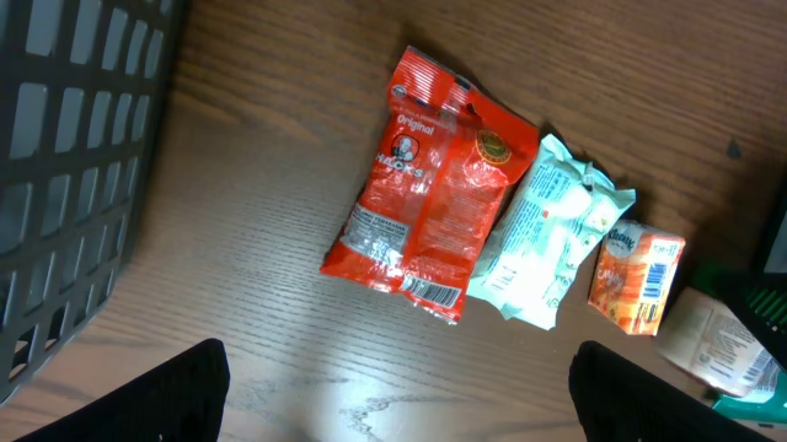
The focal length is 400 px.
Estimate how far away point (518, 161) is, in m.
0.27
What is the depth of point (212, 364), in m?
0.09
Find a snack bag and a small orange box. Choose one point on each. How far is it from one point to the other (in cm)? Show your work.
Snack bag: at (458, 146), depth ~ 25.8 cm
Small orange box: at (641, 251), depth ~ 27.2 cm
Gap in the image plane ~ 14.5 cm
Depth gap = 27.2 - 25.8 = 1.4 cm
Straight-line distance = sqrt(gap in the image plane**2 + depth gap**2) = sqrt(14.5**2 + 1.4**2) = 14.6 cm
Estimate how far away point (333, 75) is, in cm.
27.5
